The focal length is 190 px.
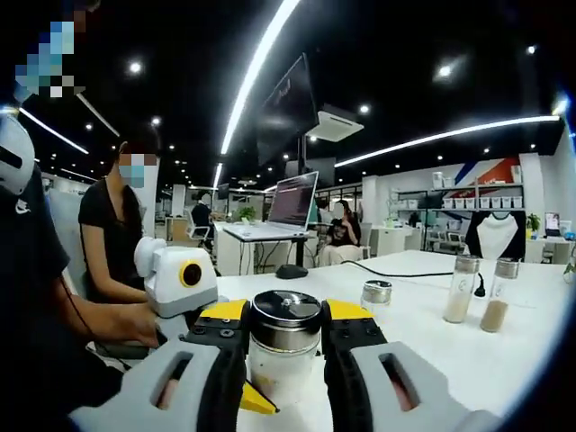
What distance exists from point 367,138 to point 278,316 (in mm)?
4596

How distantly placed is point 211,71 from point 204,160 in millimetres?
3943

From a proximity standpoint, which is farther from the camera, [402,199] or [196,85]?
[402,199]

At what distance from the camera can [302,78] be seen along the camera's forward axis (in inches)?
22.88

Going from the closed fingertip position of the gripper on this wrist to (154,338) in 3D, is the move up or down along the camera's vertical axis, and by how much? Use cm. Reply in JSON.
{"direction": "down", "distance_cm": 7.8}

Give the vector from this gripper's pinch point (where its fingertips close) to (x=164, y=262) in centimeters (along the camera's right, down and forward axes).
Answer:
(-11.9, -1.4, 1.2)

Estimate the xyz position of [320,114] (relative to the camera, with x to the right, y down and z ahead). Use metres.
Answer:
(0.537, -1.579, 2.624)

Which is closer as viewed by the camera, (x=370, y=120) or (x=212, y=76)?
(x=212, y=76)

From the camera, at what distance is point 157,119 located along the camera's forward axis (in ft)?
9.920

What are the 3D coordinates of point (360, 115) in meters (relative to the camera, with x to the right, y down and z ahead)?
(1.381, -1.875, 2.994)

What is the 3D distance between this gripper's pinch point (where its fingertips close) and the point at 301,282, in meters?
0.399

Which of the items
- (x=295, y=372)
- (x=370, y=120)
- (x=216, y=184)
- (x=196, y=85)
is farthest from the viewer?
(x=216, y=184)

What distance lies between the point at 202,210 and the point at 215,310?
3751 millimetres

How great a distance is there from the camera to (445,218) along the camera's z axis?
11.549 feet

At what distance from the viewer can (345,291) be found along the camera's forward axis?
435 mm

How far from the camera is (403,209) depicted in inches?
186.19

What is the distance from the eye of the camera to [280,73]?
2.121m

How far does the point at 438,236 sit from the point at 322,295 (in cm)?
449.5

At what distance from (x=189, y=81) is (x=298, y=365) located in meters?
3.341

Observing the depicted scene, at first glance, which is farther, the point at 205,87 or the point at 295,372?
the point at 205,87

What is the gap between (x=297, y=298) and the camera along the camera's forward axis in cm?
11.1

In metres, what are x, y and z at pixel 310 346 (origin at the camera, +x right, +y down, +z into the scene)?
(0.015, 0.077, 0.094)

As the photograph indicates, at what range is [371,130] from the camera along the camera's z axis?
3.496 meters

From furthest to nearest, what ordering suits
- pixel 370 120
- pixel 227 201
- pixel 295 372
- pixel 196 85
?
1. pixel 227 201
2. pixel 370 120
3. pixel 196 85
4. pixel 295 372

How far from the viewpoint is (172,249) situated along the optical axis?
158 mm

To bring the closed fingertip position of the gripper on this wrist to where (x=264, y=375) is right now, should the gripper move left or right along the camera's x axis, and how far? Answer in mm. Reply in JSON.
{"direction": "left", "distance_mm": 26}

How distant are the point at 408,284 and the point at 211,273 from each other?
19.91 inches
